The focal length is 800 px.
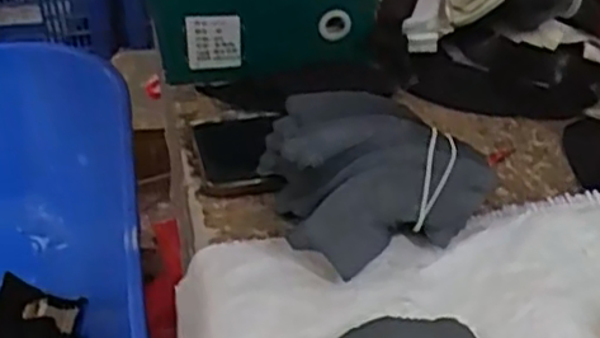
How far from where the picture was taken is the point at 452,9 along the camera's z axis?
69.5cm

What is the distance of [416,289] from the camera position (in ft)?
1.53

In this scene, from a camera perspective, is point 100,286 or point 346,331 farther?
point 100,286

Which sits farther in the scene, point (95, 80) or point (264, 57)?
point (95, 80)

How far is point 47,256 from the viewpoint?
2.792 feet

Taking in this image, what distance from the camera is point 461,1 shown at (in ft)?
2.33

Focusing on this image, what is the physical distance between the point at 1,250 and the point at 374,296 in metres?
0.55

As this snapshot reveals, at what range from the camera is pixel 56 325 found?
70.2 centimetres

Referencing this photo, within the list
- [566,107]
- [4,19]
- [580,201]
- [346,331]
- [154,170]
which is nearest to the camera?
[346,331]

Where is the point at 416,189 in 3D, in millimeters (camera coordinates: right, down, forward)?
(71, 13, 476)

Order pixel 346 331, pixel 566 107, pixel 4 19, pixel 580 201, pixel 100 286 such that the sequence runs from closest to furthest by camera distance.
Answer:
pixel 346 331, pixel 580 201, pixel 566 107, pixel 100 286, pixel 4 19

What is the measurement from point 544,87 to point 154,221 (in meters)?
0.63

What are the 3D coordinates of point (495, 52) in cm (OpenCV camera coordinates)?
(16.8, -10.0, 67.4)

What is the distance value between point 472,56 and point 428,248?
242mm

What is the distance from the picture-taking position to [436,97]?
63.8 centimetres

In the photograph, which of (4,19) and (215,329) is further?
(4,19)

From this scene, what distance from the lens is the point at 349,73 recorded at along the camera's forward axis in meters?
0.65

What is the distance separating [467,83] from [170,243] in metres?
0.61

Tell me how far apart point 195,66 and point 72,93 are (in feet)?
0.75

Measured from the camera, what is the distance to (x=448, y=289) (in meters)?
0.47

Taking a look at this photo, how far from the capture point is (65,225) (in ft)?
2.81

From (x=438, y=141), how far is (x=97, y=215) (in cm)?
46.8

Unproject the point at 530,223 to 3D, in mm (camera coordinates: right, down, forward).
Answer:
(150, 35, 506)
